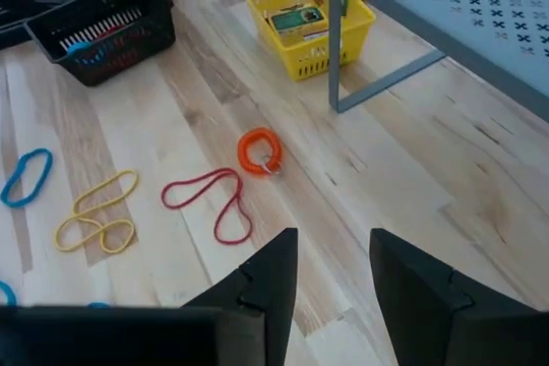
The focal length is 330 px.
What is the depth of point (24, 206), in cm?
32.5
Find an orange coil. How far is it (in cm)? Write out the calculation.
Pixel: (260, 133)
Edges: (238, 151), (282, 151)
Span in the image = 282 - 238 = 44 px
True span: about 4.5 cm
Distance = focal length * true span / span in the image = 330 * 4.5 / 44 = 33.8 cm
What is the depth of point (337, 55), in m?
0.299
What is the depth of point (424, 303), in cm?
6.8
